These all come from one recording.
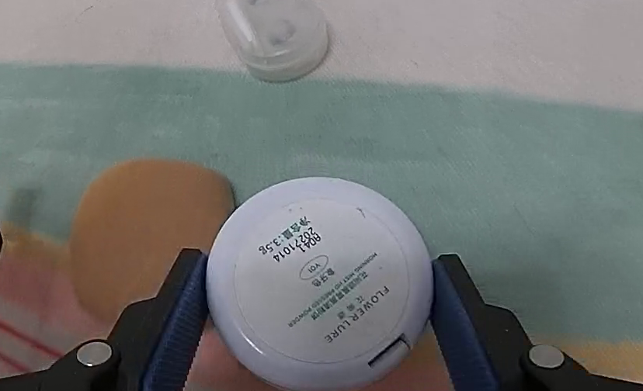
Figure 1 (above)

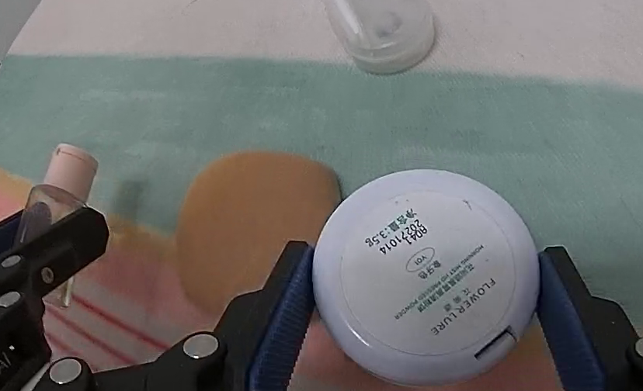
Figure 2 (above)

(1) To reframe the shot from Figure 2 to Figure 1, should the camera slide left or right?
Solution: right
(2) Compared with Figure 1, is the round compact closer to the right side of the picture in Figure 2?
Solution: yes
